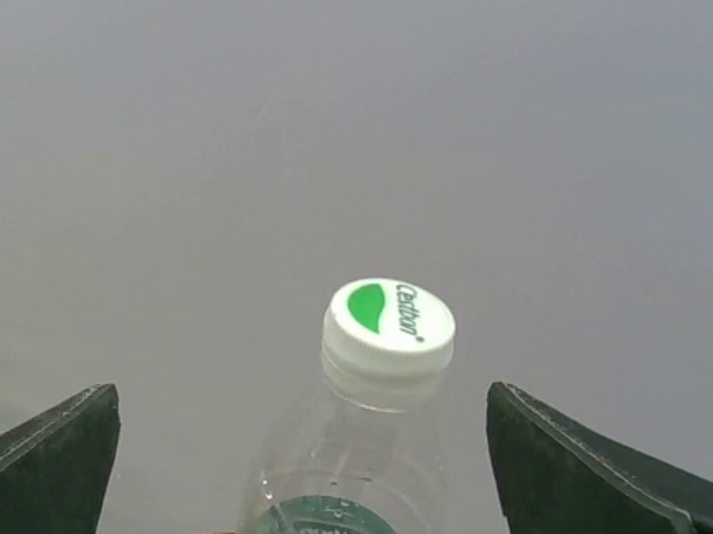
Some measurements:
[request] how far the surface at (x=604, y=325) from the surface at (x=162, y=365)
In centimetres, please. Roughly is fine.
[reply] About 32 centimetres
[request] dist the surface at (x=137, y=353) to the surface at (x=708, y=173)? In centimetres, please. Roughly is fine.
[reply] About 40 centimetres
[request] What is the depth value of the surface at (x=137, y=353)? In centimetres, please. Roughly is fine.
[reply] About 49 centimetres
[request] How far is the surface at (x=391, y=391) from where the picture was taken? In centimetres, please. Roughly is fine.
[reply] About 15 centimetres
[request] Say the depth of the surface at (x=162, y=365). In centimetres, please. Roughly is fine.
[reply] About 49 centimetres
